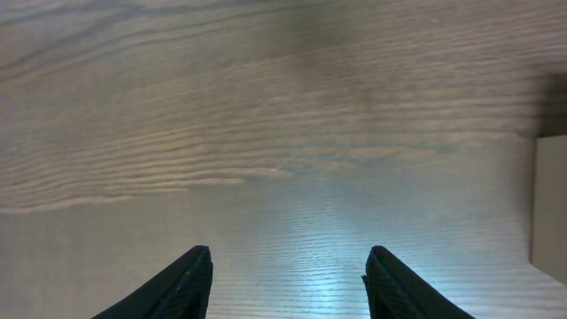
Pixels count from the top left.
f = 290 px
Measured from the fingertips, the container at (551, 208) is 31.1 centimeters away.
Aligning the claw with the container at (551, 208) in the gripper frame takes 25.5 centimeters to the right and 9.0 centimeters down.
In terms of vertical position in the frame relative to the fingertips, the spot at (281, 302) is further down.
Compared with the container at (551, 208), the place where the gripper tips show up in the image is lower.
